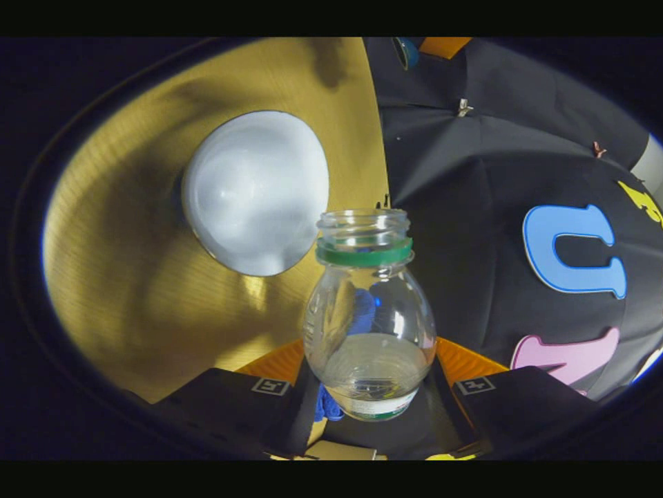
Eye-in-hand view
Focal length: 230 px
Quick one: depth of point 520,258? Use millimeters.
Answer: 457 millimeters
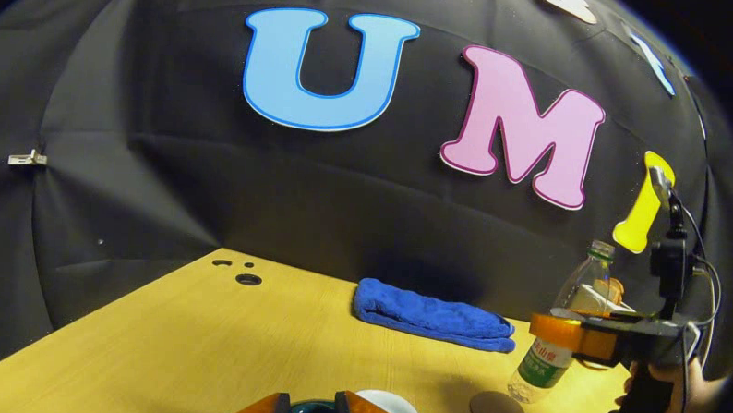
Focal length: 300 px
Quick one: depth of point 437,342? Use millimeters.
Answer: 469 millimeters
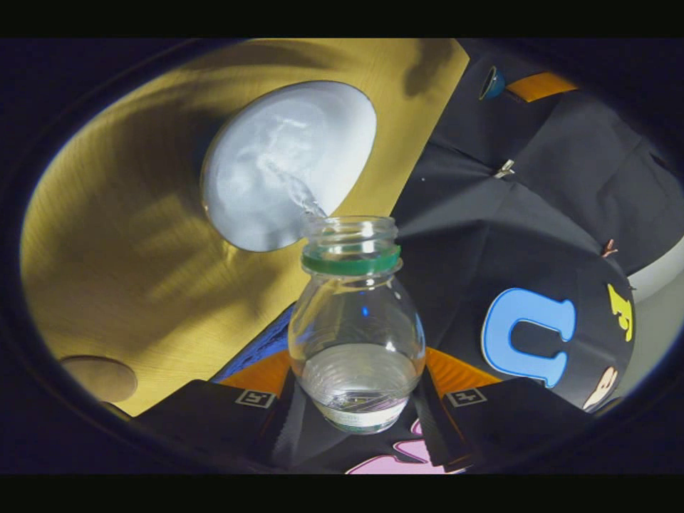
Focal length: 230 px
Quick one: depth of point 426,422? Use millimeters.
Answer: 73 millimeters
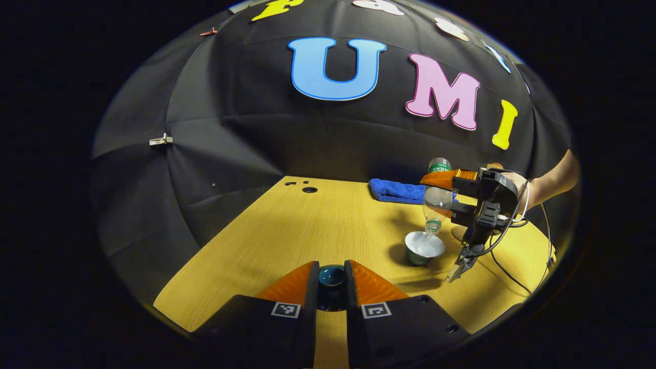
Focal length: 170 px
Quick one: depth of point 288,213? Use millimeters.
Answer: 423 millimeters
